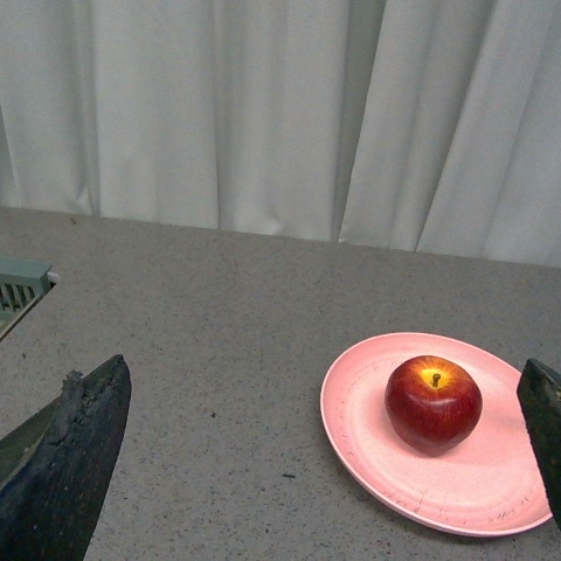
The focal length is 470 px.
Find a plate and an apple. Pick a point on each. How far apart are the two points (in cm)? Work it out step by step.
Plate: at (479, 490), depth ≈ 39.4 cm
Apple: at (433, 397), depth ≈ 38.7 cm
Gap across the image ≈ 9.2 cm
Depth gap = 39.4 − 38.7 = 0.7 cm
Straight-line distance = √(gap across the image² + depth gap²) = √(9.2² + 0.7²) = 9.2 cm
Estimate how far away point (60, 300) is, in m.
0.608
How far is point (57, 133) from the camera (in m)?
0.744
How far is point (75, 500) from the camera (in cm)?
7.8
